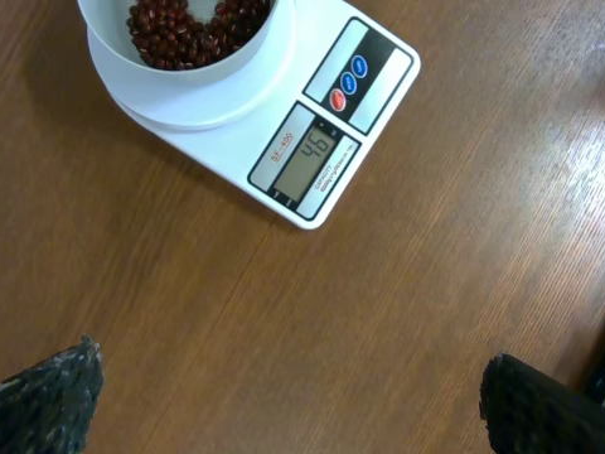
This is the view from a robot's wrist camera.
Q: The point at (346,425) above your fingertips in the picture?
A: no
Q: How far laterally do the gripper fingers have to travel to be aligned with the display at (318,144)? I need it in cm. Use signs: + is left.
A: -1.5
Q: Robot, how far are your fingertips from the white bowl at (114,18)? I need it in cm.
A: 26.3
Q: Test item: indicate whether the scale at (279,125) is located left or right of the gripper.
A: left
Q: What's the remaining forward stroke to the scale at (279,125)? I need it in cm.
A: 22.0
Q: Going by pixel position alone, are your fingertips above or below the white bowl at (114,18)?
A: below
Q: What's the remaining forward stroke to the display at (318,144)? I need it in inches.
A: 8.6
